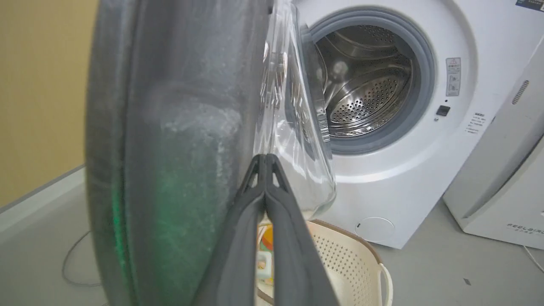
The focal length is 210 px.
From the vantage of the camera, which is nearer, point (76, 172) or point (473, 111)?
point (473, 111)

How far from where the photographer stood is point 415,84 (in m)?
0.454

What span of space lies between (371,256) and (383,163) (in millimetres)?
235

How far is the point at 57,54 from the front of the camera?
22.90 inches

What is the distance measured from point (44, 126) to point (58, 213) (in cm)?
29.2

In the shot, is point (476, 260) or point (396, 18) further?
point (476, 260)

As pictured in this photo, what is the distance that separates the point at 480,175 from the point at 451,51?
619 millimetres

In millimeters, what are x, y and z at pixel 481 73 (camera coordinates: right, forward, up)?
(423, 385, 150)

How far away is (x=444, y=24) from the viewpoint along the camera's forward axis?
0.379 m

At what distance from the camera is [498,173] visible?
25.99 inches

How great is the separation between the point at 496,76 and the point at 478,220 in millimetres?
624

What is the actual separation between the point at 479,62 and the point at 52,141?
1.152m

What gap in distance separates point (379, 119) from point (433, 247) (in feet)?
1.776

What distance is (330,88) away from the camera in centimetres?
84.0

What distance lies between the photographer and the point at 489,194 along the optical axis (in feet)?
2.262

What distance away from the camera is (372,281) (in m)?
0.470

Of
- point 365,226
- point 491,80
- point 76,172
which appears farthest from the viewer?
point 76,172

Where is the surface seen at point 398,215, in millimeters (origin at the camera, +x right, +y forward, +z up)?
(378, 591, -196)

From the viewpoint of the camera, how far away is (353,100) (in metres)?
0.820

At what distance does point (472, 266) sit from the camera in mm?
647

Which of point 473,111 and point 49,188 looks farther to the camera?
point 49,188

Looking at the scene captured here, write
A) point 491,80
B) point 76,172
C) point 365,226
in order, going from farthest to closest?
point 76,172
point 365,226
point 491,80

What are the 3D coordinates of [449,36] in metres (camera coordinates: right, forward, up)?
(0.357, 0.385, 0.221)
